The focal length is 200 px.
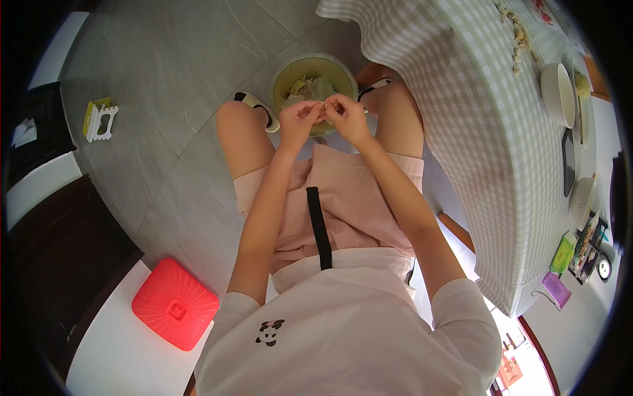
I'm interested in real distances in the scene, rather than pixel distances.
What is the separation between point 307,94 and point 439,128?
0.55m

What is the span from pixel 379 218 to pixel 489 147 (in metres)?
0.25

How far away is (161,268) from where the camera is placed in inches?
37.15

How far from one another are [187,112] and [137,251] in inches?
43.63

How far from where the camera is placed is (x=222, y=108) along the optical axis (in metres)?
0.36

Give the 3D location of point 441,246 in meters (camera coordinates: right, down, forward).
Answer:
(0.214, 0.075, 0.294)

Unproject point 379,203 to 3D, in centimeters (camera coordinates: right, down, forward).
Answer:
(12.4, 0.2, 39.0)

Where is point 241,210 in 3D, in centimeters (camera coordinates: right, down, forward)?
(-16.6, 1.8, 43.0)

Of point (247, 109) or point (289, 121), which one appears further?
point (247, 109)

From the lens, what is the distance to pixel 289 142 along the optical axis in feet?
1.17

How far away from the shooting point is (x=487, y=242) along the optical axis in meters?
0.40

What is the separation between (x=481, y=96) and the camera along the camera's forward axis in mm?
163

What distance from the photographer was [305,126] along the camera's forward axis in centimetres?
35.8

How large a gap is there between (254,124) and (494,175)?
1.558 feet

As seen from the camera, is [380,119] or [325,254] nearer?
[325,254]

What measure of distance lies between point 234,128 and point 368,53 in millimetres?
296

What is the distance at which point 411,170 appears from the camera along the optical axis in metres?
0.37

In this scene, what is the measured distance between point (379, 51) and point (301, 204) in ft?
1.09

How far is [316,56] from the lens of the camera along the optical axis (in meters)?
0.49

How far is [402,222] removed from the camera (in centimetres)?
35.7
